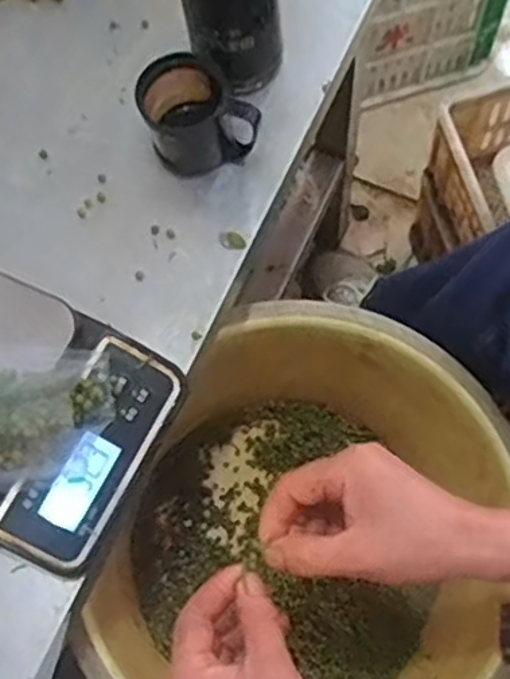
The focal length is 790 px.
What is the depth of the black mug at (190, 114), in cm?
56.2
